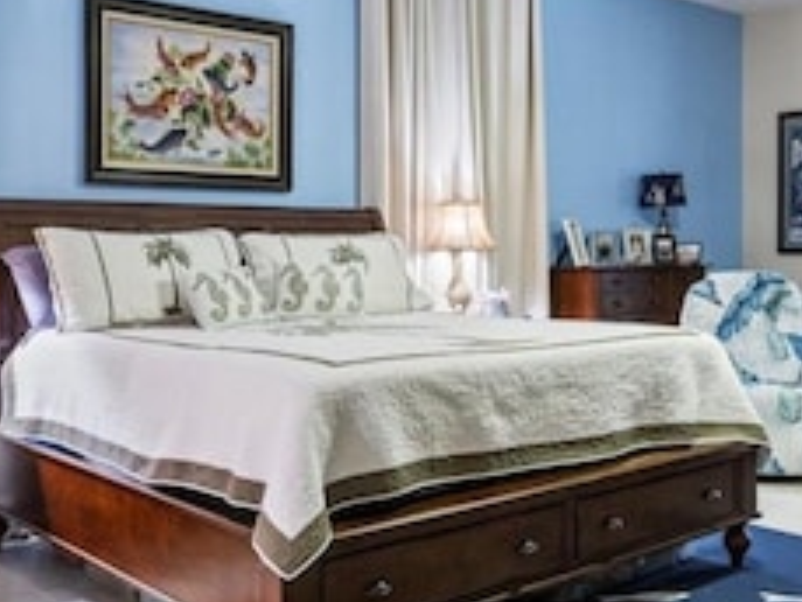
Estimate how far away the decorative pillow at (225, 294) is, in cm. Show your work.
Edge pixels: (180, 299), (264, 299)
Real size ≈ 33.7 cm
Apparent size = 264 - 180 = 84 px
Focal length ≈ 1060 px
Depth = focal length * real size / apparent size = 1060 * 33.7 / 84 = 425.3 cm
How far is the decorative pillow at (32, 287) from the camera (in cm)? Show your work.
Edge pixels: (17, 245), (49, 329)
Real size ≈ 34.8 cm
Apparent size = sqrt((49 - 17)^2 + (329 - 245)^2) = 90 px
Depth = focal length * real size / apparent size = 1060 * 34.8 / 90 = 409.9 cm
